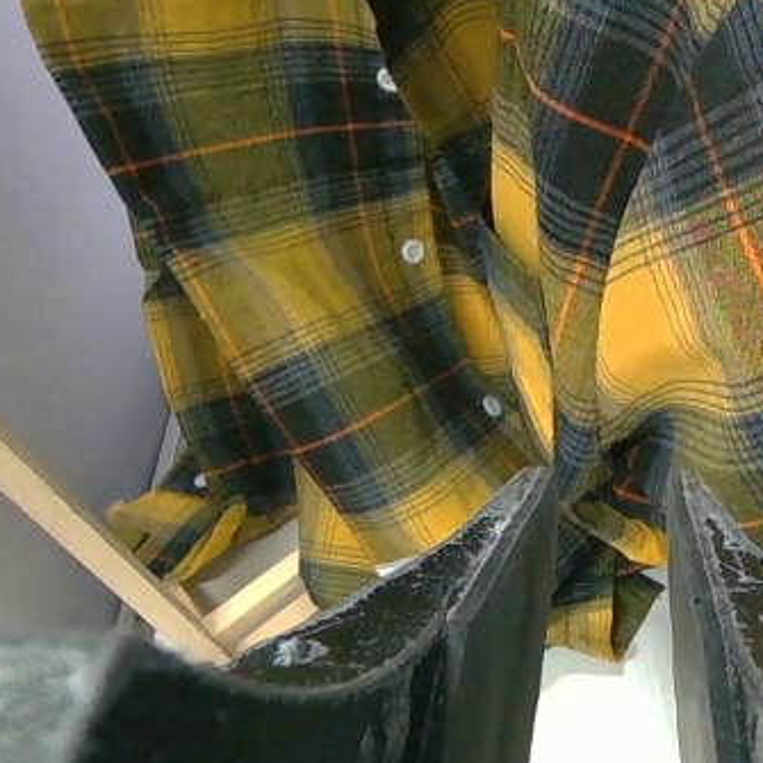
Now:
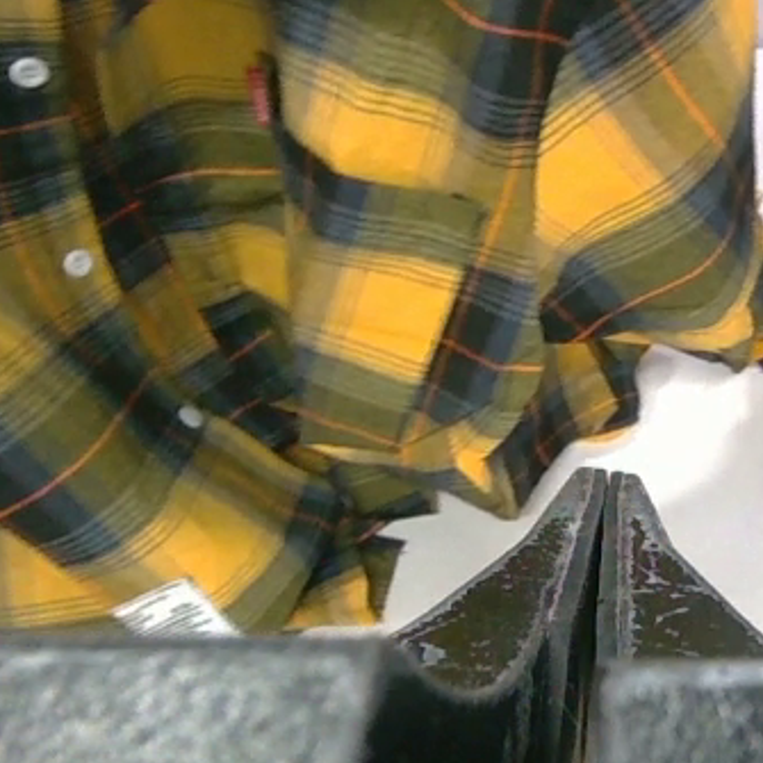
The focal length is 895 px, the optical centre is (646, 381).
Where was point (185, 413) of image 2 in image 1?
[487, 402]
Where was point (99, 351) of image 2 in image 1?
[419, 332]
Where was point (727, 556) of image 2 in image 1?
out of view
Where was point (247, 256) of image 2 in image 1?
hidden
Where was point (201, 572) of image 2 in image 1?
hidden
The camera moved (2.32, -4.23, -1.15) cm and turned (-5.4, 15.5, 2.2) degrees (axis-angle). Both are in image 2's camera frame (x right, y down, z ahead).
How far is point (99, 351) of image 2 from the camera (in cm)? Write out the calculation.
Match in image 1: (419, 332)
Lens distortion: too large to triangulate
Estimated depth: about 39.4 cm
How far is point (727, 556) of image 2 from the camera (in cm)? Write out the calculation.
Match in image 1: out of view, so can't triangulate
Estimated depth: about 52.6 cm
